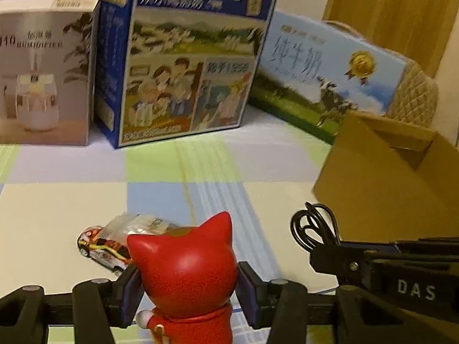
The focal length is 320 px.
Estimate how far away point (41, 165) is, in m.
0.354
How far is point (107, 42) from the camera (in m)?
0.346
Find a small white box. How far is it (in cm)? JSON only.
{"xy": [38, 40], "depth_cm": 29.5}
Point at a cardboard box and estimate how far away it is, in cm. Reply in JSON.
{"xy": [391, 180], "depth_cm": 27.1}
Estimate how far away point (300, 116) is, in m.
0.556
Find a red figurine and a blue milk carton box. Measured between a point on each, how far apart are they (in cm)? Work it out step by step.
Red figurine: at (189, 266), depth ≈ 12.5 cm
Blue milk carton box: at (189, 6), depth ≈ 32.8 cm
Difference across the image ≈ 24.8 cm
Depth difference = 32.8 - 12.5 = 20.3 cm
Distance = √(difference across the image² + depth difference²) = √(24.8² + 20.3²) = 32.0 cm
